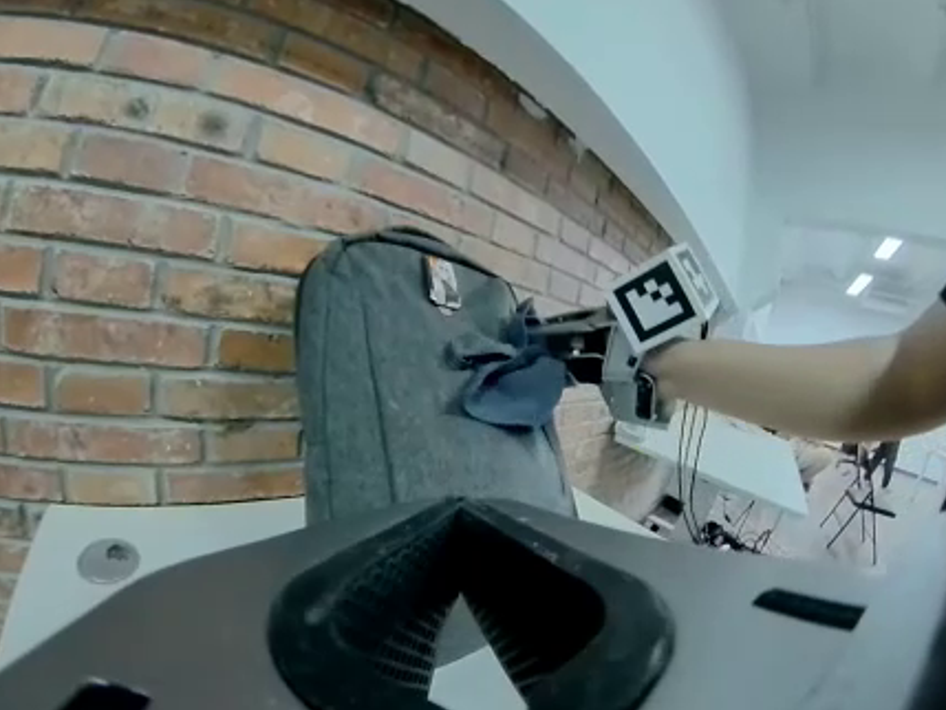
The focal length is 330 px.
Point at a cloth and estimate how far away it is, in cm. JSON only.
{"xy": [517, 384], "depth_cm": 32.3}
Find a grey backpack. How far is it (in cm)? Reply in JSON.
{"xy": [389, 435], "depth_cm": 23.2}
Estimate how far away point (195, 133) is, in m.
0.26
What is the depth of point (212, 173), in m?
0.28
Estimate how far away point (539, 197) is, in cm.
58.1
